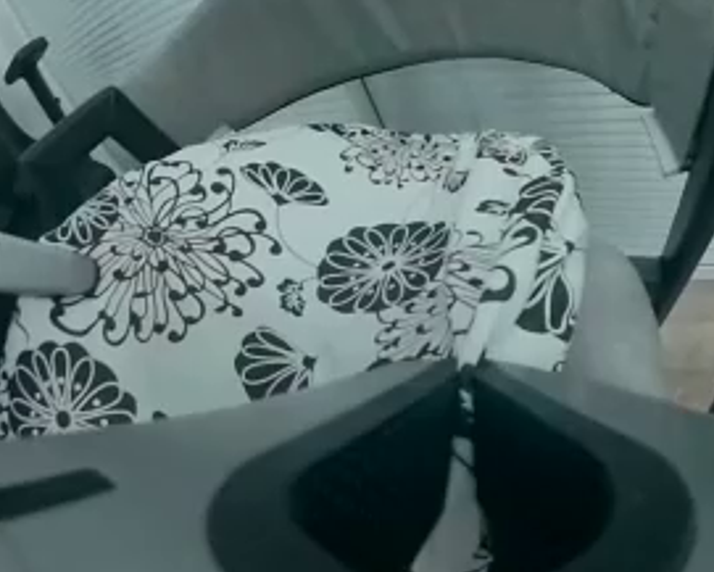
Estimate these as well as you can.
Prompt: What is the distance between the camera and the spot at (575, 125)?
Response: 17.4 inches

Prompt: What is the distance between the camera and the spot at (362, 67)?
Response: 14.4 inches

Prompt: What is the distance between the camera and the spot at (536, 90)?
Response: 17.0 inches

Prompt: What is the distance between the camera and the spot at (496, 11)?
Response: 10.1 inches

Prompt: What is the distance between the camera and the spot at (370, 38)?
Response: 13.5 inches

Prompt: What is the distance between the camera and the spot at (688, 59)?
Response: 4.6 inches

